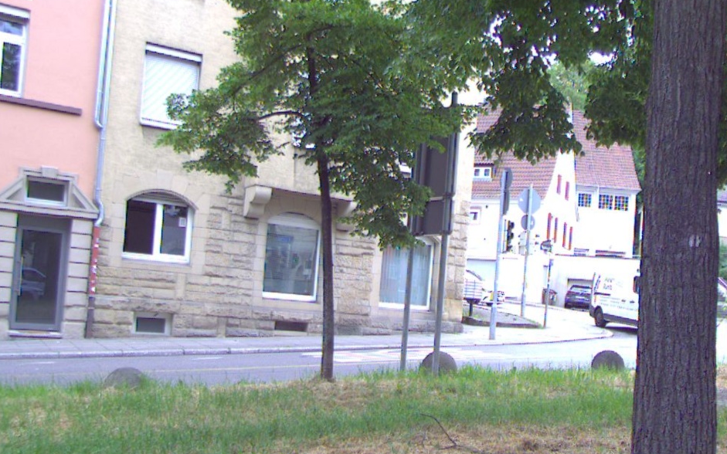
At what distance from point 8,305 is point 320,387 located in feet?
36.9

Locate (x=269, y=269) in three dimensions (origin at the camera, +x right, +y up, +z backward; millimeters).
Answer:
(-2406, -1058, -19462)

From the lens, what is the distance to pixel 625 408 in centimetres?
400

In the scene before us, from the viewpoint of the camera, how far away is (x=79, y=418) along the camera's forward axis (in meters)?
5.74

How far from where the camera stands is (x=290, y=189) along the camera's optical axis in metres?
18.9

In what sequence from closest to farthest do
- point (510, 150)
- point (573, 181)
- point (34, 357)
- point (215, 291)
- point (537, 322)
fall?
point (510, 150) < point (34, 357) < point (215, 291) < point (537, 322) < point (573, 181)

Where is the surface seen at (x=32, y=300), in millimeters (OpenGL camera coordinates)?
(-7181, -1561, -16623)

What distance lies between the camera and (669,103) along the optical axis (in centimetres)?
409

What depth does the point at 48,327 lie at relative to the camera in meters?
16.6

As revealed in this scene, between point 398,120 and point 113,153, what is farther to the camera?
point 113,153

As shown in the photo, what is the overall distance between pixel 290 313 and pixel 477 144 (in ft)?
44.1

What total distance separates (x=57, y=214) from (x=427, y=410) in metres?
13.1

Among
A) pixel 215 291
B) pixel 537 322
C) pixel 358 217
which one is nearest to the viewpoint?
pixel 358 217

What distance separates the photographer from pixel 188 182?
18.1m

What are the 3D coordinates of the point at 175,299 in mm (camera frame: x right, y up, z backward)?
(-4377, -1646, -17757)

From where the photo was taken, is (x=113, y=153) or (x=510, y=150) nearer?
(x=510, y=150)

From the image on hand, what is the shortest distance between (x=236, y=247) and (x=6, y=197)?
5.09m

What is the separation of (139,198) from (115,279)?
5.19 metres

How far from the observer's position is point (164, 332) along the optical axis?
17.5 meters

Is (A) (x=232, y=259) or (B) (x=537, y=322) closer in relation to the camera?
(A) (x=232, y=259)

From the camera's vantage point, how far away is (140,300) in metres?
17.3

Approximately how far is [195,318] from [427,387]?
36.3ft

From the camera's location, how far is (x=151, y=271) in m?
17.5
